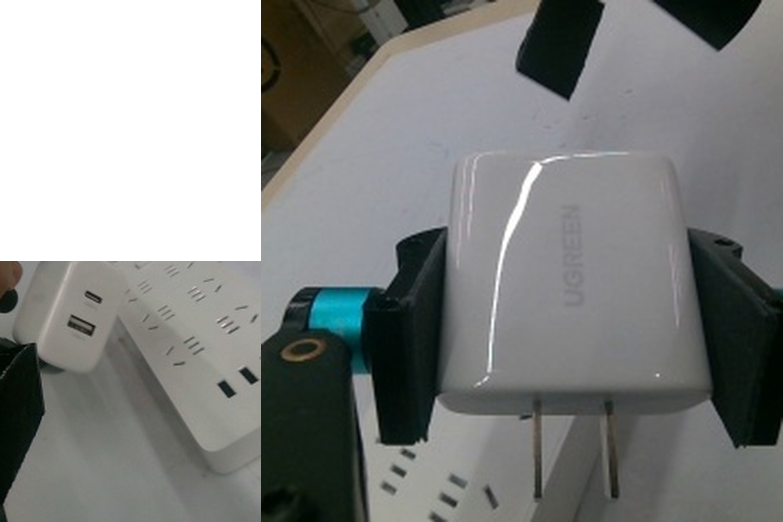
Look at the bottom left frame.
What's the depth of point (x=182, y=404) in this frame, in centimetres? approximately 18.1 centimetres
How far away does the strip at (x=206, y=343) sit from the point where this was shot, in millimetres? approximately 199 millimetres
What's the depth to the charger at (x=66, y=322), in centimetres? approximately 13.4 centimetres
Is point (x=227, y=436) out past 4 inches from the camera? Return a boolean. true
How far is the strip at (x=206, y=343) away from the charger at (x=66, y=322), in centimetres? approximately 9.8 centimetres
